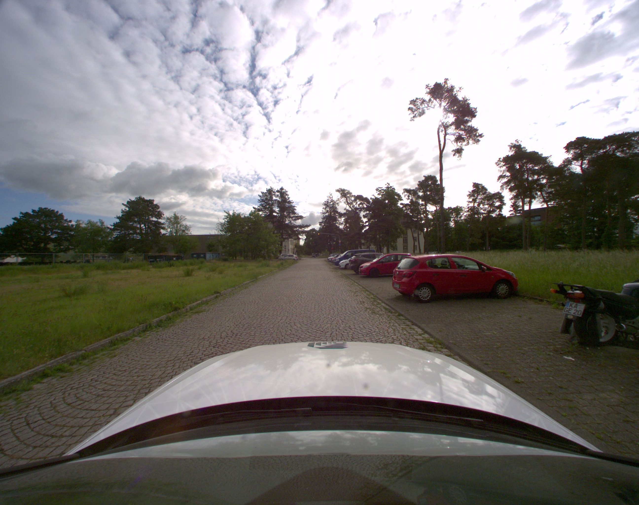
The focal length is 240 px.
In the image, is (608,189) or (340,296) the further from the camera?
(608,189)

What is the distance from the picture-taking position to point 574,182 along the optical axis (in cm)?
4322

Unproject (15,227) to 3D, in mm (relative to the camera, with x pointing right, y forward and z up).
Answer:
(-81308, 62996, 6200)

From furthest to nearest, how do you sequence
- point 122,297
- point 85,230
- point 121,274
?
point 85,230 > point 121,274 > point 122,297

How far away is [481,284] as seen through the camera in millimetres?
7501

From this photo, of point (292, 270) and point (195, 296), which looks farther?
point (292, 270)

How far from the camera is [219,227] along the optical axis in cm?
4756

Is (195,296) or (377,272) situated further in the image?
(377,272)

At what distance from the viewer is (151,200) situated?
72.0m

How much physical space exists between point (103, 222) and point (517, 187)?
102 metres

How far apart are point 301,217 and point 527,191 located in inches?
2015

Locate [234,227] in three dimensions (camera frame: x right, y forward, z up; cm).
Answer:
(-1733, 4637, 441)

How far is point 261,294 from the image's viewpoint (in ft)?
30.8

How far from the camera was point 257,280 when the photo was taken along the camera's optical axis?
49.8 ft

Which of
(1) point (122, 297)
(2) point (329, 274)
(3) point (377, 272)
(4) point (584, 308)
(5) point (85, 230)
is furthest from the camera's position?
(5) point (85, 230)

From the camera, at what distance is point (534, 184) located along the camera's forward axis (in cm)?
4441

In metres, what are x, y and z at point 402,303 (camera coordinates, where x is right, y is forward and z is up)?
(2.41, 7.32, -1.59)

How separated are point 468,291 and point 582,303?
395 cm

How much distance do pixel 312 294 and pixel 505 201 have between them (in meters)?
77.7

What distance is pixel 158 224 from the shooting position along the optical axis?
69.9 metres

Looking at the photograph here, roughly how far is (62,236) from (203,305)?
95.0 meters

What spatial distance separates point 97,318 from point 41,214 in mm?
100464

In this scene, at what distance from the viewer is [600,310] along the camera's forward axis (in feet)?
12.1
